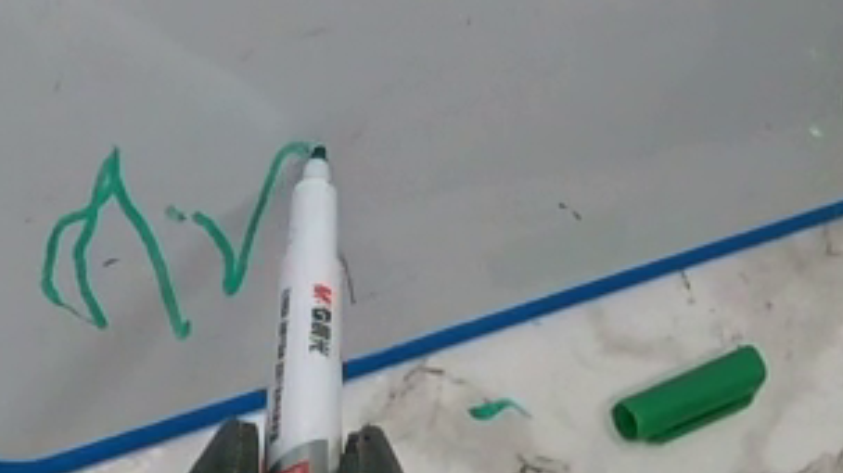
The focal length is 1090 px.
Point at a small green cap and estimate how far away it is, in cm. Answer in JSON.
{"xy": [716, 388], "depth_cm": 27.1}
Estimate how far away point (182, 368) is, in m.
0.224
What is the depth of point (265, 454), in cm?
13.1
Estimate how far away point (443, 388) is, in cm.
26.1
